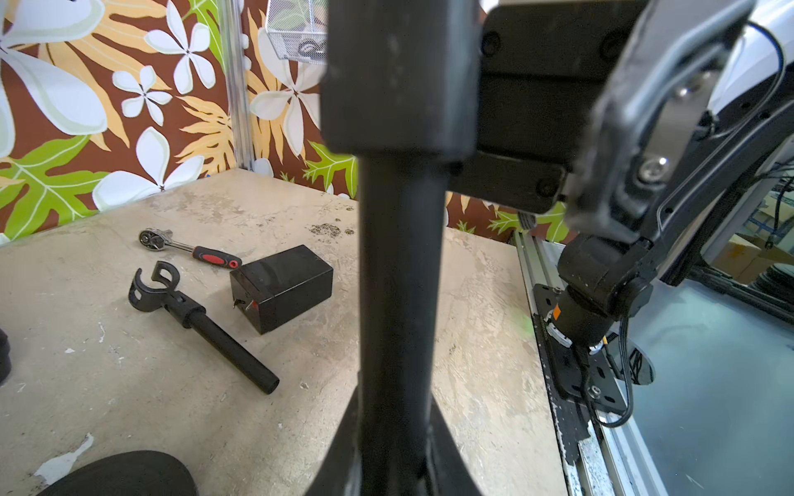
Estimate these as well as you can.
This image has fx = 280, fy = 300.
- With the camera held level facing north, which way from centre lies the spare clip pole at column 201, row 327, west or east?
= west
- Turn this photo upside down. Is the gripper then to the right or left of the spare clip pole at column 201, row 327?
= left
